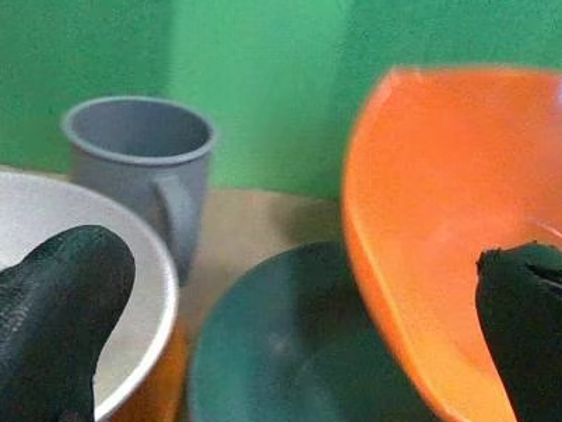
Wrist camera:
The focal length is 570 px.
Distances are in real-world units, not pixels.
direct distance point 76,288–point 183,253: 0.23 m
lens-to-point 379,277 distance: 0.21 m
viewer distance to point 76,288: 0.08 m
